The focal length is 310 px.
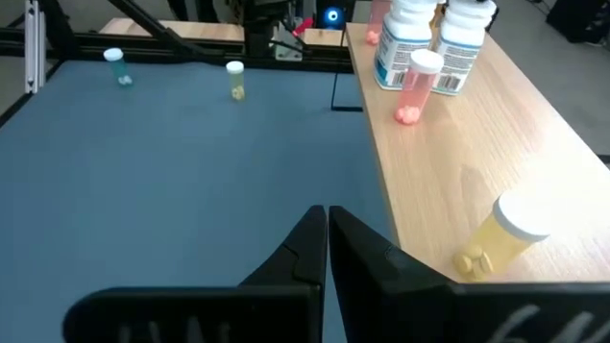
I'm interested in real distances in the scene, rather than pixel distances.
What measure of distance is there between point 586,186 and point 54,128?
65.1 centimetres

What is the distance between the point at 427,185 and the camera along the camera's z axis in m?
0.240

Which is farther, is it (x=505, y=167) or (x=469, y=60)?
(x=469, y=60)

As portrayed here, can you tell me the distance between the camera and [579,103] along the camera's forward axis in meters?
2.093

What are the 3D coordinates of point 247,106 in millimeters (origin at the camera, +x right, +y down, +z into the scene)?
(-98, -111, 532)

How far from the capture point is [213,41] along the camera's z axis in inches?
25.13

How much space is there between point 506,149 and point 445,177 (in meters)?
0.074

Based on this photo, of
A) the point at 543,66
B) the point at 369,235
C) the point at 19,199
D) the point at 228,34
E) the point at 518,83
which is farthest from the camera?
the point at 543,66

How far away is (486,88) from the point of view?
33.5 centimetres

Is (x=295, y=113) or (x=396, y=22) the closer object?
(x=396, y=22)

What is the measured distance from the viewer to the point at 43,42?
542 mm

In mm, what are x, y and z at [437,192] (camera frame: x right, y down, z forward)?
(99, 16, 236)

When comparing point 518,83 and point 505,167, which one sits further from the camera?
point 518,83

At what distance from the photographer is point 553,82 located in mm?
2264

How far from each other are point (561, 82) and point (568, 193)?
2710 millimetres

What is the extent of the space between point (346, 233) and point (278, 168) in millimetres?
362

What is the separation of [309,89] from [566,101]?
7.718 feet

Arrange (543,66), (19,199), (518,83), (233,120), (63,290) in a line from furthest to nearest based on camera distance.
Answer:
(543,66), (233,120), (19,199), (518,83), (63,290)

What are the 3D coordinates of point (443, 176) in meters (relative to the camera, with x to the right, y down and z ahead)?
(0.109, 0.004, 0.248)

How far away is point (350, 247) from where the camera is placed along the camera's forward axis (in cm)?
7.9

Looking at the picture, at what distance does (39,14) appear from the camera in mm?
531

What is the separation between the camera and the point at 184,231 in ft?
1.207

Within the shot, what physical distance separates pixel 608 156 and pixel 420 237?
7.288 feet
